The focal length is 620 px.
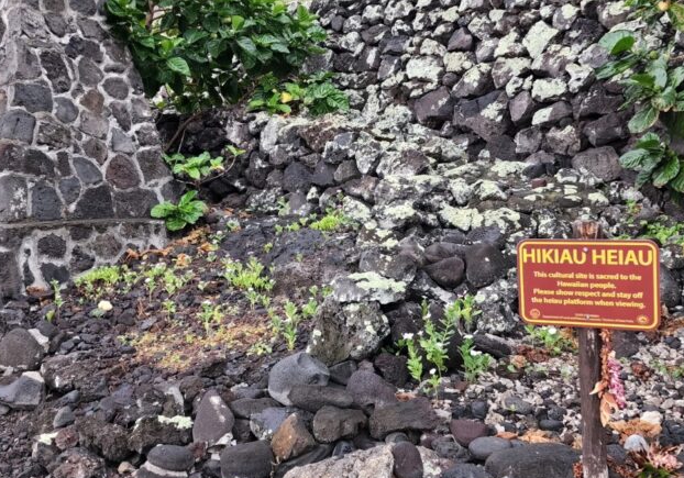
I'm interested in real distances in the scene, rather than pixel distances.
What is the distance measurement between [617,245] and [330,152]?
4.45m

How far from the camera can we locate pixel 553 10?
20.1 ft

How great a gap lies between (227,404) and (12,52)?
4186 millimetres

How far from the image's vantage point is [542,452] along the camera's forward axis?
2.62 metres

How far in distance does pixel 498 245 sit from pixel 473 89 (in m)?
2.48

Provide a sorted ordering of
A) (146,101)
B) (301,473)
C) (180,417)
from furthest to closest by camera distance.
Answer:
(146,101) → (180,417) → (301,473)

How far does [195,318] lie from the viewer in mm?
4537

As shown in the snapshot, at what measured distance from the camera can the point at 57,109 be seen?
224 inches

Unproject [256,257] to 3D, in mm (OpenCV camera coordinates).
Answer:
(-726, 151, 5333)

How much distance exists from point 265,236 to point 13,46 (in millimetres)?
2847

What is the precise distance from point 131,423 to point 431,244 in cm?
246

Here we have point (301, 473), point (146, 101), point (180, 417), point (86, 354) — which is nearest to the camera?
point (301, 473)

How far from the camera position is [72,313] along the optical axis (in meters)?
4.88

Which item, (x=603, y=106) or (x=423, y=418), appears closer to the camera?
(x=423, y=418)

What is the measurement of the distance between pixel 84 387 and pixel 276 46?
15.6ft

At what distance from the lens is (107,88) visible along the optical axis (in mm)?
6120

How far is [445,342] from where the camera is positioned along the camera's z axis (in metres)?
3.49

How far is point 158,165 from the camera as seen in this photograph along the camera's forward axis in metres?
6.32

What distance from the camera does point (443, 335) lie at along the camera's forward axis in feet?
11.5

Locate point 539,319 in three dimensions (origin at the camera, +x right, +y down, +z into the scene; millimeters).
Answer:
(773, 310, 2408)

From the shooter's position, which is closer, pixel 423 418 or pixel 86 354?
pixel 423 418

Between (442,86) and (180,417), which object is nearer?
(180,417)

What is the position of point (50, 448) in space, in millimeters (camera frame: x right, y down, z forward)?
(-1527, 1093, 3362)
